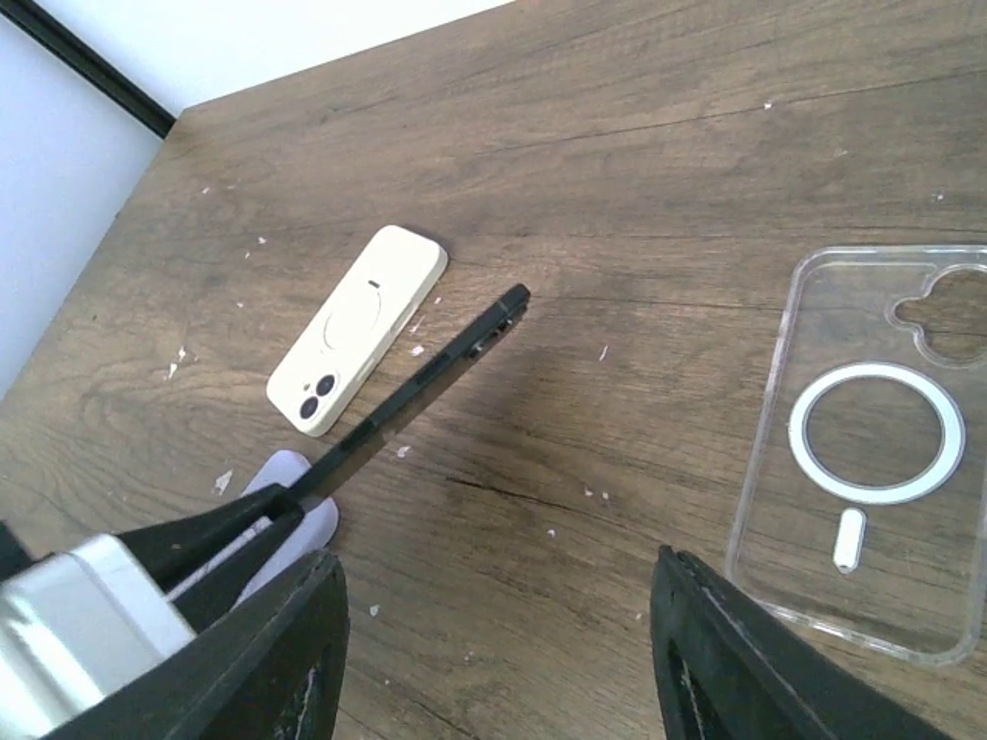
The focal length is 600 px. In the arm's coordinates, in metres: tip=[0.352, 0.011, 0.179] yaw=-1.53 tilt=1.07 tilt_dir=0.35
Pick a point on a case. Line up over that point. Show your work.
Case: at (906, 600)
Going straight down, the gripper lands at: (717, 672)
Offset right in the picture ≈ 0.066 m
Offset up in the picture ≈ 0.018 m
Picture right, in the arm's axes = (cos(yaw), sin(yaw)) = (cos(-1.53), sin(-1.53)) = (0.041, -0.999)
Picture up, in the arm's axes = (-sin(yaw), cos(yaw)) = (0.999, 0.041)
Move = offset right × picture right + offset up × picture up = 0.066 × (0.041, -0.999) + 0.018 × (0.999, 0.041) = (0.021, -0.065) m
Target = tip + move = (0.352, 0.011) + (0.021, -0.065) = (0.373, -0.054) m
Length of the move = √(0.021² + (-0.065)²) = 0.068 m
Lined up before the move (within 0.02 m)? 0.068 ≥ 0.02, so no
